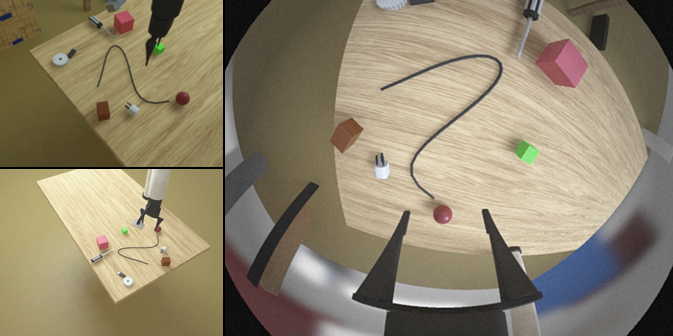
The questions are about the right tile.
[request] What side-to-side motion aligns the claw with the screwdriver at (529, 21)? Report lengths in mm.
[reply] 126 right
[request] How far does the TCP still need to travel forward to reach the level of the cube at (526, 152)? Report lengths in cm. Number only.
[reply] 10.4
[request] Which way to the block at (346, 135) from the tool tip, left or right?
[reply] left
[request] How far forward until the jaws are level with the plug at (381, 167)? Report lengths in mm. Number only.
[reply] 106
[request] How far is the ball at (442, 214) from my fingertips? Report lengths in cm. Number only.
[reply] 15.2
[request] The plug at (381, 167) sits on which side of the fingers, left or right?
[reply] left
